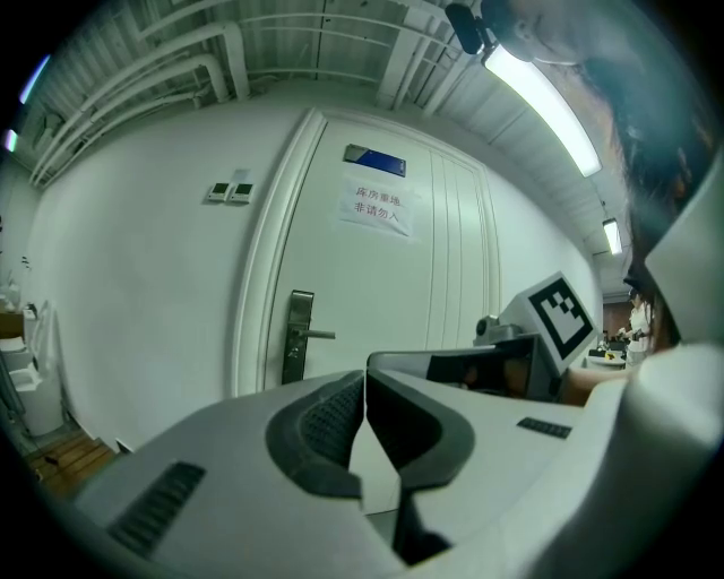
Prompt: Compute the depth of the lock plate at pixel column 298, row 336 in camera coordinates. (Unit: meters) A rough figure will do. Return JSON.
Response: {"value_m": 0.50}

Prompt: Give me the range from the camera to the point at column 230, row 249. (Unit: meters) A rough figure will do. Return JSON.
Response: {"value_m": 0.49}

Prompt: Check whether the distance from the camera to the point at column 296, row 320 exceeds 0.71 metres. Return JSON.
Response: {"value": false}

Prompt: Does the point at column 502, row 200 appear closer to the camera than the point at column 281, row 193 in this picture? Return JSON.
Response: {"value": false}

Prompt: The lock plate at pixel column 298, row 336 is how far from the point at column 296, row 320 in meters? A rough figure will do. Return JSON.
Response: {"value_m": 0.05}

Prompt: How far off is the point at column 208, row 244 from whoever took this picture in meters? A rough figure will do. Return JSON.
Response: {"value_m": 0.47}

